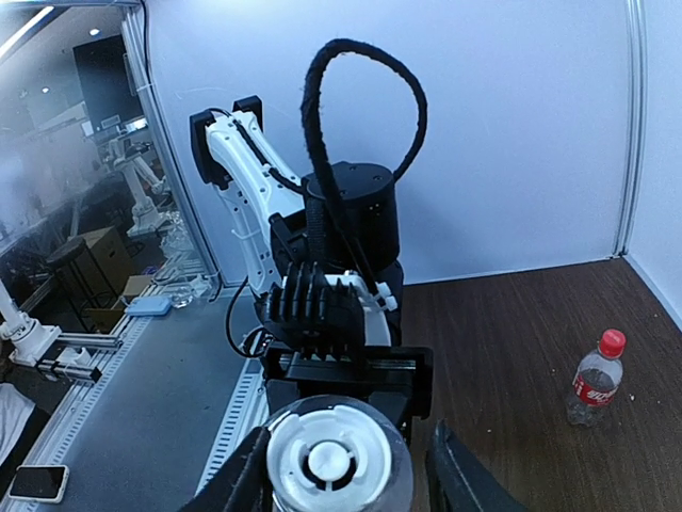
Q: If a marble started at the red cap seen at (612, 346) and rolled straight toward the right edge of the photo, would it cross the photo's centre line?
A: no
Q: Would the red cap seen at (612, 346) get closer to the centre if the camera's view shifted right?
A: yes
